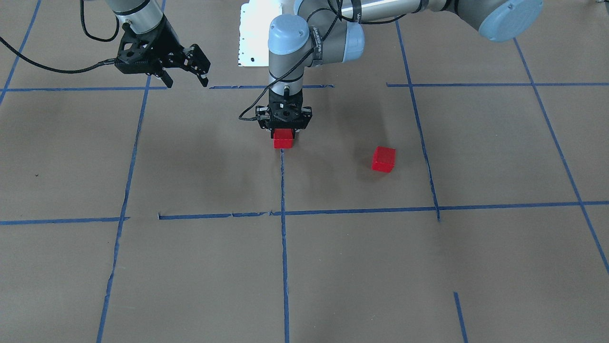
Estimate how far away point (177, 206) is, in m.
0.83
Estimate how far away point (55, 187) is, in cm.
83.9
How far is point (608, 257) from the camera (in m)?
0.82
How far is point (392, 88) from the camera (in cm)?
101.3
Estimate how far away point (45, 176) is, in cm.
84.9
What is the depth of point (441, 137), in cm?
95.3
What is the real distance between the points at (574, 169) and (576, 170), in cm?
0.6
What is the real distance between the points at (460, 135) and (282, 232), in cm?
58.6
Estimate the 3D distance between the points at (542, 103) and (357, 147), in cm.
61.1
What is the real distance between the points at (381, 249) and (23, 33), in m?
1.26
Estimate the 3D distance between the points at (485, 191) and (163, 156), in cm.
87.0
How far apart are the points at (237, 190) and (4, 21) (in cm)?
97.1
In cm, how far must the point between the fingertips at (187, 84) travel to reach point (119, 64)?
17.9
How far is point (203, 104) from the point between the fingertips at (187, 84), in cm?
20.1
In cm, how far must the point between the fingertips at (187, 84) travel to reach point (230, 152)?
21.2
